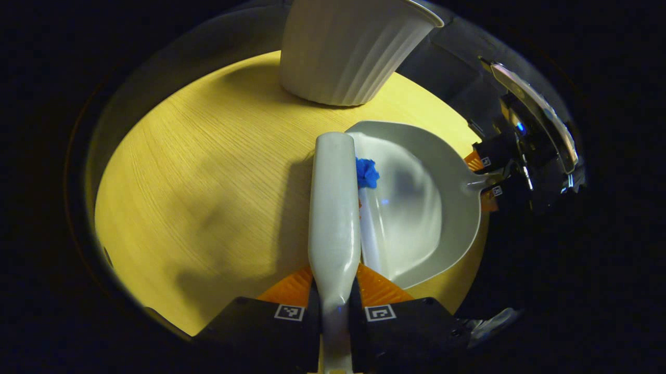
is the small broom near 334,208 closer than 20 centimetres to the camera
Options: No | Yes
Yes

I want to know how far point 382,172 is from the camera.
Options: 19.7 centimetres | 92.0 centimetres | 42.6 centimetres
19.7 centimetres

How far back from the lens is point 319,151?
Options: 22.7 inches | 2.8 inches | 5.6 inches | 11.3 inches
5.6 inches

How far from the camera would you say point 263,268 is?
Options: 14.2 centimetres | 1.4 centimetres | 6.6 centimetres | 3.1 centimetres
14.2 centimetres

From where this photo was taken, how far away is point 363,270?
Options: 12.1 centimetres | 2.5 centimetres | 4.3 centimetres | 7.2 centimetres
12.1 centimetres

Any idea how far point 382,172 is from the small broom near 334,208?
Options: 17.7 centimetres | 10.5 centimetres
10.5 centimetres

